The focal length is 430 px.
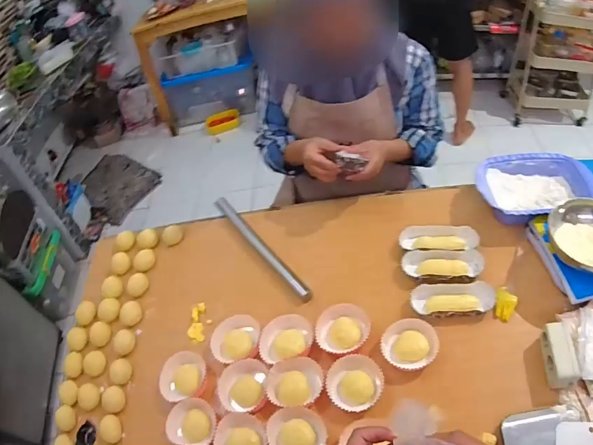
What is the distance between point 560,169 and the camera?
84.7 cm

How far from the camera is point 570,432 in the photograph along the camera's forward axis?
0.504m

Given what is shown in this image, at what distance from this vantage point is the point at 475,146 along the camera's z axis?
1.984 meters

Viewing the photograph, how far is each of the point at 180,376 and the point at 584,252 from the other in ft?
2.531

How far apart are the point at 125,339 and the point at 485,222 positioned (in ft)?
2.551

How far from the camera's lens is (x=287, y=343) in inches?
28.70

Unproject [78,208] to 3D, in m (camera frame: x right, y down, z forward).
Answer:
(-1.182, -0.110, 2.111)

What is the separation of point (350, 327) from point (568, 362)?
370 millimetres

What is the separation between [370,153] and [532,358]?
1.660 feet

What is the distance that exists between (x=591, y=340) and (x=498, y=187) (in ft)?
1.403

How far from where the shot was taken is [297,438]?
23.98 inches

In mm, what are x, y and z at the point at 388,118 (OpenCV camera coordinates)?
(196, -234, 936)

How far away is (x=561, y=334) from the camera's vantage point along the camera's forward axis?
57.7 cm

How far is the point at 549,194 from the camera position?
79.2cm

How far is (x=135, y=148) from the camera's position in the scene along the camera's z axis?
257.6 centimetres

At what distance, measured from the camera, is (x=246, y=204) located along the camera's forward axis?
2.217m

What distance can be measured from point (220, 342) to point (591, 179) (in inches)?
32.10

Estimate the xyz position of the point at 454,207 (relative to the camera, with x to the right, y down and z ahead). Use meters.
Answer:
(0.330, -0.035, 0.868)
